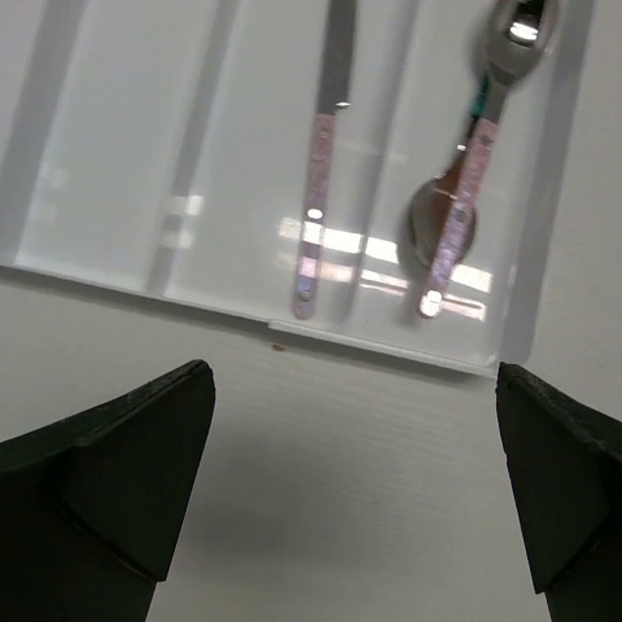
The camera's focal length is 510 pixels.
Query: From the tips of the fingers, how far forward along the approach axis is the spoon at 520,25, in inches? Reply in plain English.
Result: Ignoring sideways offset, the spoon at 520,25 is ahead of the fingertips along the approach axis by 9 in.
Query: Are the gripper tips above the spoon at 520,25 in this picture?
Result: No.
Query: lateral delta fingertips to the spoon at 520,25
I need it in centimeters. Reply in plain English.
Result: I need to move sideways to line up with the spoon at 520,25, and the move is 9 cm to the right.
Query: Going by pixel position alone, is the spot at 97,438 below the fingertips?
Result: Yes.
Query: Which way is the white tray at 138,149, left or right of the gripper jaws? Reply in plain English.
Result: For alignment with the white tray at 138,149, the direction of travel is left.
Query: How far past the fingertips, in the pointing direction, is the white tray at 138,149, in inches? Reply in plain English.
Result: The approach-axis offset between the TCP and the white tray at 138,149 is 7 in.
